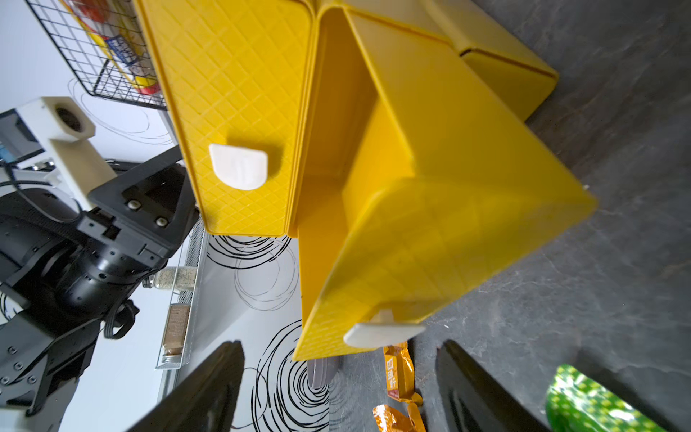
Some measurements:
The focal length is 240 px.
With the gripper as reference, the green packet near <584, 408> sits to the right.
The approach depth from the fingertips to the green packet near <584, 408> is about 0.2 in.
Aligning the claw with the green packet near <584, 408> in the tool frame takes 4.8 in right and 1.8 in down.
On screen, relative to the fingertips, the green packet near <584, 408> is lower.
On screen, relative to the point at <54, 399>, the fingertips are higher.
